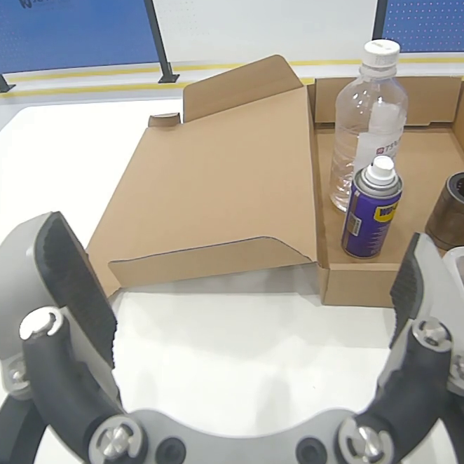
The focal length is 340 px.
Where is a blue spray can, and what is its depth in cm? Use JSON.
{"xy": [376, 188], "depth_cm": 28.8}
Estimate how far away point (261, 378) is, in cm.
29.0
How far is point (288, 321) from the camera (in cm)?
32.1
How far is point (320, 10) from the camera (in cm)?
212.5
